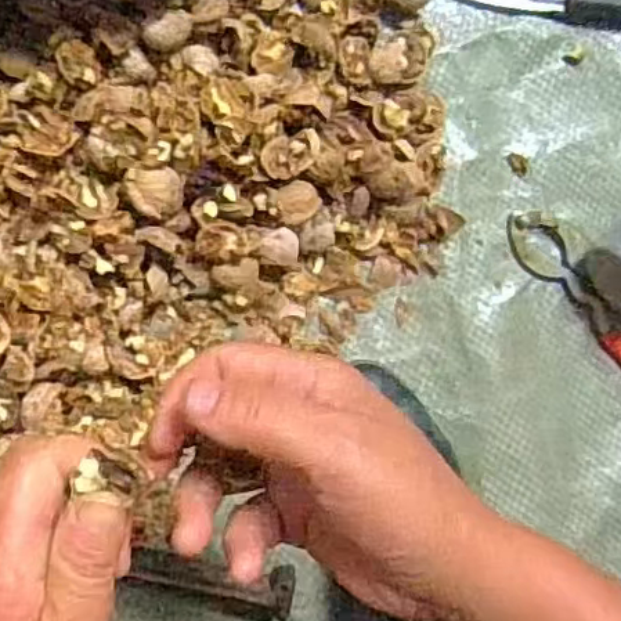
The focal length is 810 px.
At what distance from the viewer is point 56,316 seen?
480 millimetres

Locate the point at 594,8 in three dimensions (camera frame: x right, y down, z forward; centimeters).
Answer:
(19.0, -20.2, 52.7)

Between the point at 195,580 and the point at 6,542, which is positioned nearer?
the point at 6,542

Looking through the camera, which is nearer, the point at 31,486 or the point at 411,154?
the point at 31,486

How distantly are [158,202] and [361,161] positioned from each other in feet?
0.43

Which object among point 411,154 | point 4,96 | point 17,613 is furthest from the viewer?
point 411,154

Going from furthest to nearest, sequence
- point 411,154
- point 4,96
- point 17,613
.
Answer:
1. point 411,154
2. point 4,96
3. point 17,613

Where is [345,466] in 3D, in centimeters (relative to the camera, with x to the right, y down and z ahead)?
(1.0, 4.6, 25.0)

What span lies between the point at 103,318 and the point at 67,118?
0.12 metres

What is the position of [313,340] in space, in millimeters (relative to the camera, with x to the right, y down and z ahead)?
(2, 18, 509)

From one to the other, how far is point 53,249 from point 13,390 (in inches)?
3.26

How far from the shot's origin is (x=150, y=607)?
0.51 m

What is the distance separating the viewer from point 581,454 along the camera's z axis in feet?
1.81

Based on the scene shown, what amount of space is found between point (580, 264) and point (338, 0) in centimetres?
23.4

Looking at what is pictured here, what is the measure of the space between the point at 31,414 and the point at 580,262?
356mm

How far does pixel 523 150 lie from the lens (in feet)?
1.75

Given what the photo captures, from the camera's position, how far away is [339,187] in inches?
20.02

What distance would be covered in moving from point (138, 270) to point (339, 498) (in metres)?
0.26

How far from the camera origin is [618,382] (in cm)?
55.1

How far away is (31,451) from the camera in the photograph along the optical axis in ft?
0.86

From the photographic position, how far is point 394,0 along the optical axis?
1.626 ft

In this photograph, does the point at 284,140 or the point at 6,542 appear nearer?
the point at 6,542

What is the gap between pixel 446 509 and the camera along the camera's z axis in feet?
0.86
